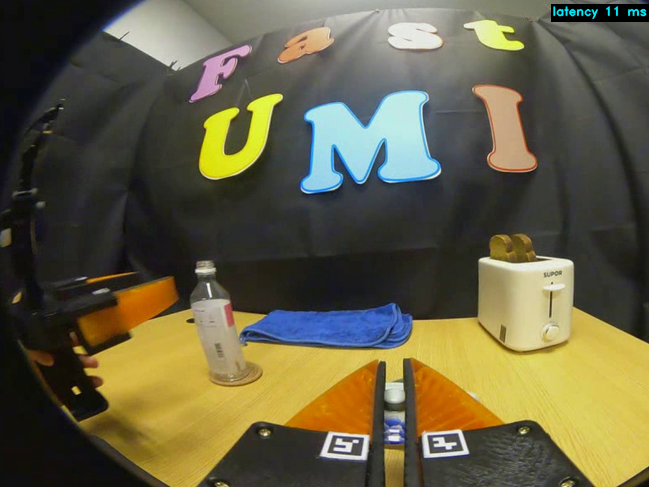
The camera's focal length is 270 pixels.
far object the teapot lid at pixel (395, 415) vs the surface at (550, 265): surface at (550, 265)
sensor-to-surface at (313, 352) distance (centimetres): 45.2
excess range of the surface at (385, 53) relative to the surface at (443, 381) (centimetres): 53.3
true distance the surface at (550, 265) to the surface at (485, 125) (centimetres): 46.7
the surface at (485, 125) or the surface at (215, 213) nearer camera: surface at (485, 125)
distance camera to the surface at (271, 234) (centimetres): 69.5
